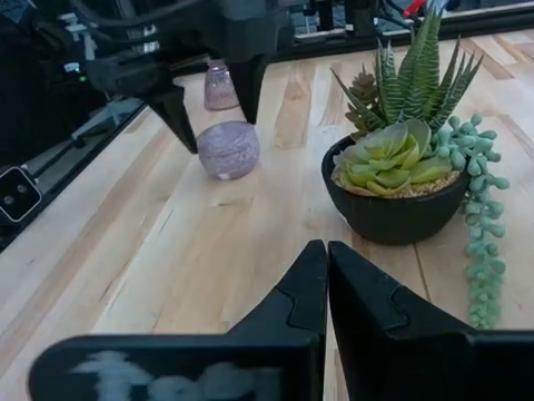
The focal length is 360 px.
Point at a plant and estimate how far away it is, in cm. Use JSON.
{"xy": [381, 165], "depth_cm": 22.1}
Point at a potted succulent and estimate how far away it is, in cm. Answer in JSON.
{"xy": [405, 170], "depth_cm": 22.0}
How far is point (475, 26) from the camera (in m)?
0.612
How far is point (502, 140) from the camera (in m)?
0.351
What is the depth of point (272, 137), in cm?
43.0
